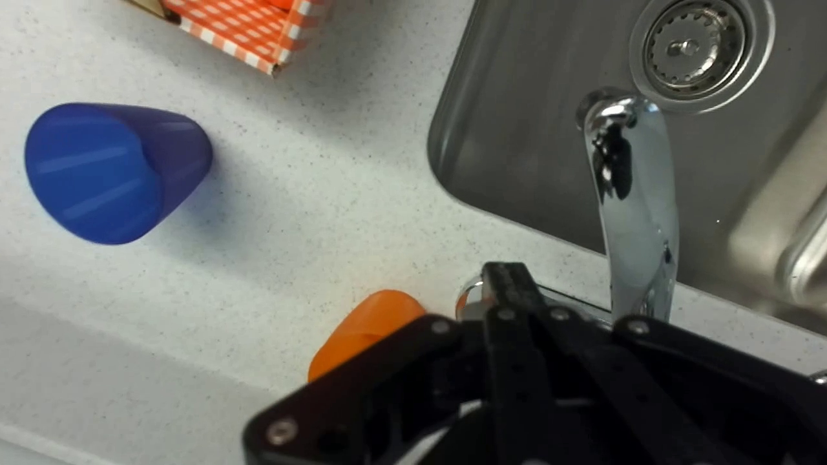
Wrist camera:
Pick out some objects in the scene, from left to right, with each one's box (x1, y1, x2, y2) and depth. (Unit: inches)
- blue plastic cup: [25, 103, 213, 245], 11.7 in
- orange checkered box: [156, 0, 332, 75], 8.7 in
- orange plastic cup: [308, 290, 426, 382], 11.8 in
- stainless steel sink: [428, 0, 827, 335], 16.5 in
- metal sink strainer: [630, 0, 775, 112], 16.5 in

